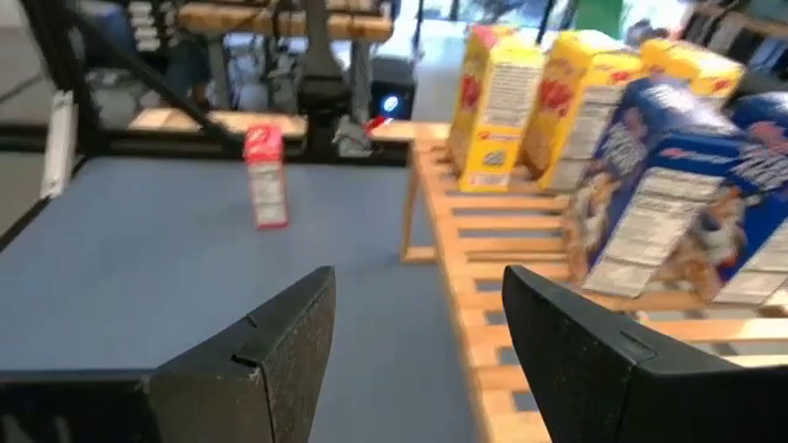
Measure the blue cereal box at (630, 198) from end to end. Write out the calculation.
Physical size ≈ 13.1 cm
Edges: (574, 280), (699, 101)
Size in pixels = √((699 - 574)² + (280 - 101)²) = 218 px
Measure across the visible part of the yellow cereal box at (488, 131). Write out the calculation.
Physical size ≈ 13.3 cm
Edges: (477, 191), (509, 28)
Size in pixels = √((509 - 477)² + (191 - 28)²) = 166 px
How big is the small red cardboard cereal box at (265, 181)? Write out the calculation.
Physical size ≈ 13.7 cm
Edges: (262, 124), (268, 226)
Size in pixels = √((268 - 262)² + (226 - 124)²) = 102 px
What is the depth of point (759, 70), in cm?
293.6
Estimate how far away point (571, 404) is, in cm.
7.4
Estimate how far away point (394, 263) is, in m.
0.534
